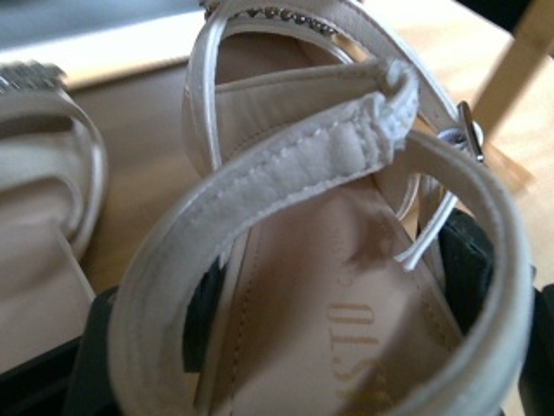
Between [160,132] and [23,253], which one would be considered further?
[160,132]

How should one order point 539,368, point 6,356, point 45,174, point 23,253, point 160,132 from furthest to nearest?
point 160,132 → point 45,174 → point 23,253 → point 6,356 → point 539,368

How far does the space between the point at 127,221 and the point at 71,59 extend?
16.0cm

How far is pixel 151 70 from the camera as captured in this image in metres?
0.278

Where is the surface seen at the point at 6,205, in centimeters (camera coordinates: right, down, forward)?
(-14.0, -0.1, 19.7)

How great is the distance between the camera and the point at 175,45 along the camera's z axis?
29.9 cm

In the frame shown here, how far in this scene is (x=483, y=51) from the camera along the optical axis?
13.48 inches

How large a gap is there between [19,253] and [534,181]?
299 millimetres

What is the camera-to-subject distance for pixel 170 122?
9.64 inches

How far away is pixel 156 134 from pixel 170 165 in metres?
0.029

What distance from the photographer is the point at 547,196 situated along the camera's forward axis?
0.232m

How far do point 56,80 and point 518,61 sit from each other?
11.48 inches

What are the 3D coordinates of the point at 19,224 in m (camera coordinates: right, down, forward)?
(-0.129, 0.008, 0.190)

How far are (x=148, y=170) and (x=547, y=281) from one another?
0.227 meters

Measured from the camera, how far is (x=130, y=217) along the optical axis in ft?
0.648

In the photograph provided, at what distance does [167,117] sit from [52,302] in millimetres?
132

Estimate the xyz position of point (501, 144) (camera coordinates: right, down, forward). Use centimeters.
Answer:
(15.8, -4.5, 26.0)

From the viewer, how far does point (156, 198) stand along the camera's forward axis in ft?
0.676

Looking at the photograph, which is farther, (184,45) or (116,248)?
(184,45)

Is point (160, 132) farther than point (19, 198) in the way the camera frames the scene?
Yes

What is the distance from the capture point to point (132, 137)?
0.233 m

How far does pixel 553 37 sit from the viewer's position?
0.193 meters

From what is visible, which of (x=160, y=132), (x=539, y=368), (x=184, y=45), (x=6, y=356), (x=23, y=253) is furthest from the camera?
(x=184, y=45)
